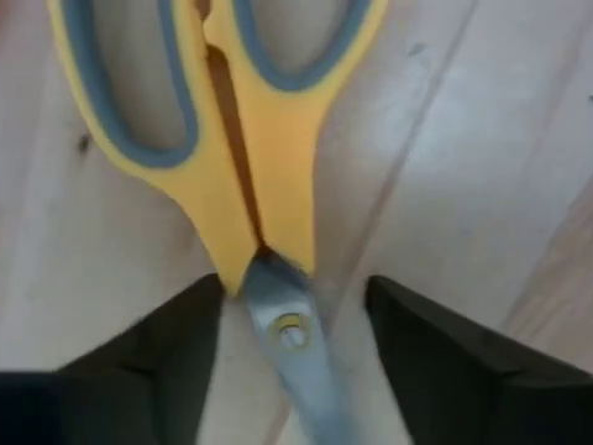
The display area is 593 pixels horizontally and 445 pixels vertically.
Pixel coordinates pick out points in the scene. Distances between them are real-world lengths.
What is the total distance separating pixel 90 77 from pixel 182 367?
57mm

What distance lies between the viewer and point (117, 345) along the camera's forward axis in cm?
6.4

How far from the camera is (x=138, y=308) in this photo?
3.61 inches

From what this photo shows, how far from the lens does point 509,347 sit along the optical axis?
0.226ft

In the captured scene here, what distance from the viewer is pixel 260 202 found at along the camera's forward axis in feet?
0.265

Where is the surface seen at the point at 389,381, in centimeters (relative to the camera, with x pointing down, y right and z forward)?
(3.7, 2.1, 9.5)

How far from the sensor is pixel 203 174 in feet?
0.255

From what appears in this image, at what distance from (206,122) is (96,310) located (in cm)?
5.3

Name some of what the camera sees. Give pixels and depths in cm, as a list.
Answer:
- yellow scissors (224,137): 7.8 cm

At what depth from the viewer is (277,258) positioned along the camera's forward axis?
0.301 feet

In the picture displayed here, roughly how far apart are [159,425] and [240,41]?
0.214 ft

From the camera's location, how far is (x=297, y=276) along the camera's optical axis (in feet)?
0.303

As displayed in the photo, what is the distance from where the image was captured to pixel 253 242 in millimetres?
84

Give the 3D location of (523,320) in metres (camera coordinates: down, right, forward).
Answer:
(0.022, 0.051, 0.096)

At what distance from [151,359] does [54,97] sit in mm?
53
